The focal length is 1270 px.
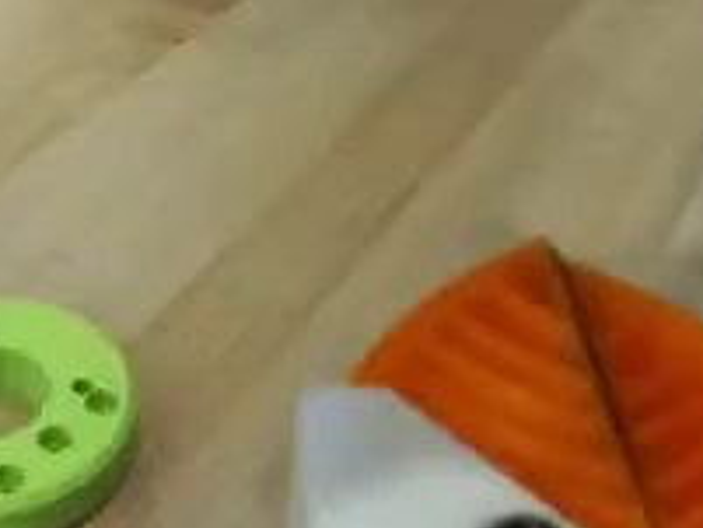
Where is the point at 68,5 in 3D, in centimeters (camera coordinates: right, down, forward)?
(-13.3, -12.1, 58.7)

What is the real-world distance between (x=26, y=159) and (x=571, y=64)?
9.88 inches

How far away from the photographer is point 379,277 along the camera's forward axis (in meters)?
0.455

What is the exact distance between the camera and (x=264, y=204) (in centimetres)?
48.1

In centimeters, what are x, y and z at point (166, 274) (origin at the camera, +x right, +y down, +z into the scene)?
(-6.6, 0.4, 44.5)

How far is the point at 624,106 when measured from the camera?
1.836 feet

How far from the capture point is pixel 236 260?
45.4cm

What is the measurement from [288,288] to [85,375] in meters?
0.094

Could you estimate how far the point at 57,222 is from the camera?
0.461 m

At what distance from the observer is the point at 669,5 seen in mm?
641

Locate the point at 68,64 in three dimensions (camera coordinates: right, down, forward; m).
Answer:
(-0.124, -0.087, 0.546)

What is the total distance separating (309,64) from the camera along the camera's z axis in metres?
0.564

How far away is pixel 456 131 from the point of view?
1.748ft

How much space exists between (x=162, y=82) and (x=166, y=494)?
22.7 cm

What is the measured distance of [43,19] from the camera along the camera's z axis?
573 millimetres
